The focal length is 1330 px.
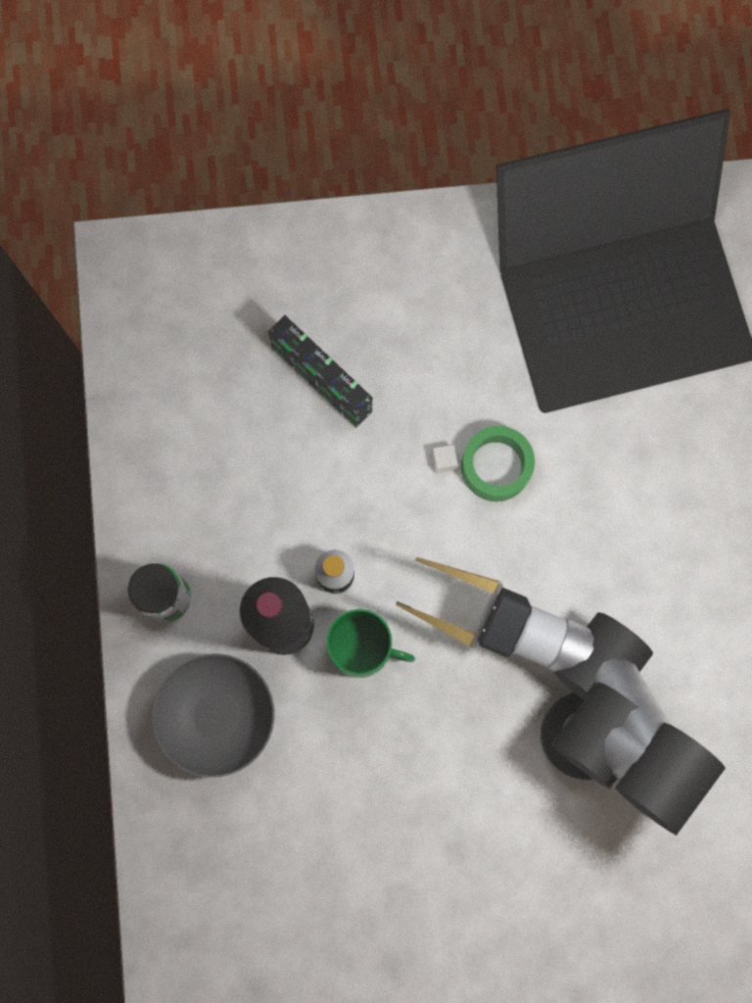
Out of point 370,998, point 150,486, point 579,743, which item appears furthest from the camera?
point 150,486

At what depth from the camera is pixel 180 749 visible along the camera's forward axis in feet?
6.225

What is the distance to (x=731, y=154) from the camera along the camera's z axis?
2836 mm

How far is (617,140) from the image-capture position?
73.85 inches

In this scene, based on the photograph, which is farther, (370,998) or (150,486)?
(150,486)

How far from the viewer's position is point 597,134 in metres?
2.841

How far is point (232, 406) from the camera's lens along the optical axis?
201.0 cm

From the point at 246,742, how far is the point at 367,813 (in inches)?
7.93

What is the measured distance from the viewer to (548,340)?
6.620 feet

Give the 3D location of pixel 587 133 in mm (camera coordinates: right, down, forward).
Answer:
(453, -786, 2842)

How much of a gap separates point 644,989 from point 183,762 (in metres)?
0.723

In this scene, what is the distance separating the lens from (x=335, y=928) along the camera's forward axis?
73.99 inches

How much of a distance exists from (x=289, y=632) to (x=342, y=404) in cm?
39.0

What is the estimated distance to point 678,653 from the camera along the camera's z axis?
76.76 inches

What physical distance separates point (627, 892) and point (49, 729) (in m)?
0.943

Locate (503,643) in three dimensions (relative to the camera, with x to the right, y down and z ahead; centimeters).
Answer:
(17.3, 19.1, 179.5)

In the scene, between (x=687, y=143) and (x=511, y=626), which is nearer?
(x=511, y=626)
